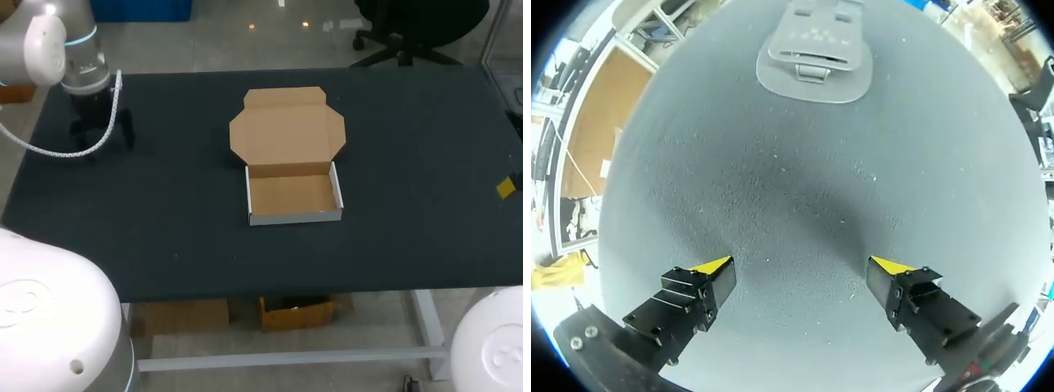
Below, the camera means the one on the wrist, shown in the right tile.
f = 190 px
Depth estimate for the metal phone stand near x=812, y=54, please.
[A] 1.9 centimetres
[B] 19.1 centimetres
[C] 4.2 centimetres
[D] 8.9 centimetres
[D] 8.9 centimetres

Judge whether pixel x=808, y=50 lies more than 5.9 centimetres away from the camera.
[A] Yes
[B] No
[A] Yes

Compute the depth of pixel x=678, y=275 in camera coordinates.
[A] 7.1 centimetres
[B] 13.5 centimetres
[A] 7.1 centimetres

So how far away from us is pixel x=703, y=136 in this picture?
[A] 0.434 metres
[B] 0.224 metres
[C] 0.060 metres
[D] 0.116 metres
[D] 0.116 metres

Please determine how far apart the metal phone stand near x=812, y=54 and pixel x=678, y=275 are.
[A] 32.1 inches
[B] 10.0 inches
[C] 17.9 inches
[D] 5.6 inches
[D] 5.6 inches

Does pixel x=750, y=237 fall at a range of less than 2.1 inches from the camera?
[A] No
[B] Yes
[A] No

